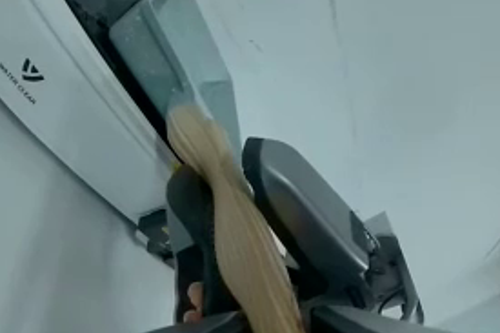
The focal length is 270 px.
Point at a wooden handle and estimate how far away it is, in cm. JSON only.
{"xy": [250, 261], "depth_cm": 9.4}
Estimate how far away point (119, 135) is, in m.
0.163
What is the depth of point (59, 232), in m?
0.162
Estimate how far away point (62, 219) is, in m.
0.169
